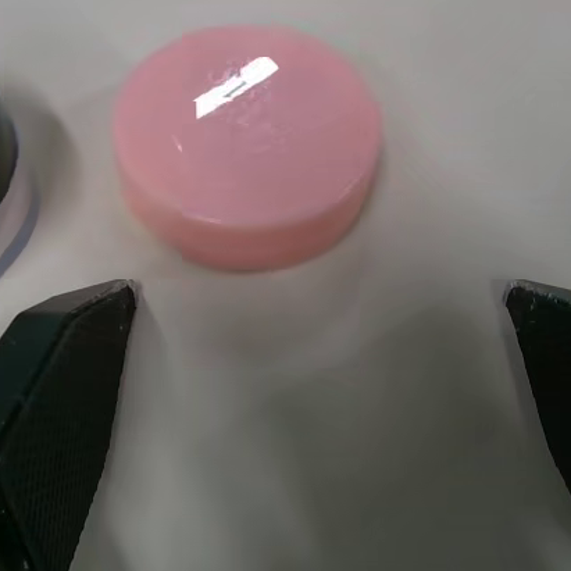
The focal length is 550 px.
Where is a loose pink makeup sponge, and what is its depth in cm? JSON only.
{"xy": [246, 145], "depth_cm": 10.2}
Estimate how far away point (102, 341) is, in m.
0.08
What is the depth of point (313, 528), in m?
0.09
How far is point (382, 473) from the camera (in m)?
0.09
